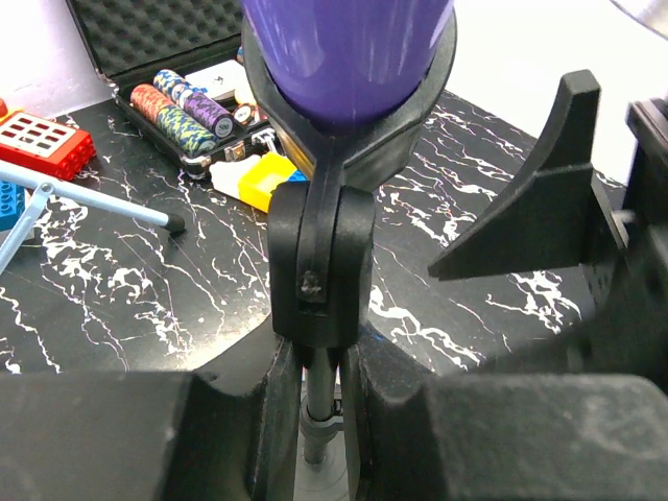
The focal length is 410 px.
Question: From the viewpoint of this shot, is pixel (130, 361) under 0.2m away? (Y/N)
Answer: N

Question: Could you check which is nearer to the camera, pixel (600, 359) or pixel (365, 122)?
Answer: pixel (365, 122)

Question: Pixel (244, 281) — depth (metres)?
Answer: 0.417m

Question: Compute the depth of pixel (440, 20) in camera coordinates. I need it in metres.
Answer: 0.067m

